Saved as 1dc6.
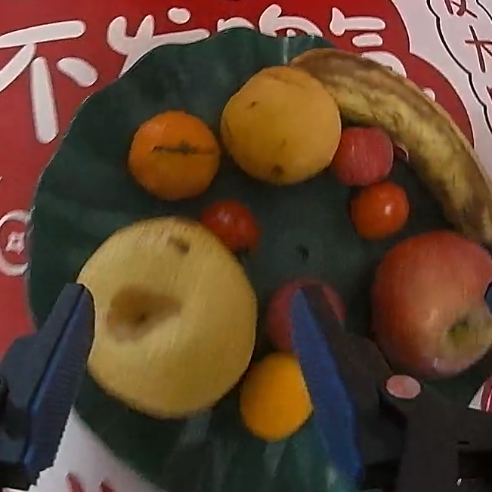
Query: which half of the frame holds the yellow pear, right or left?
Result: left
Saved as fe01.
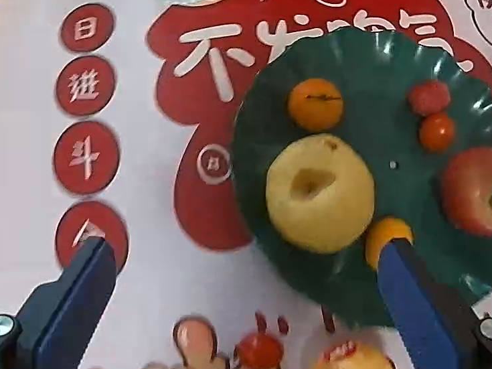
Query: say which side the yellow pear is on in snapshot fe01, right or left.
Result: right
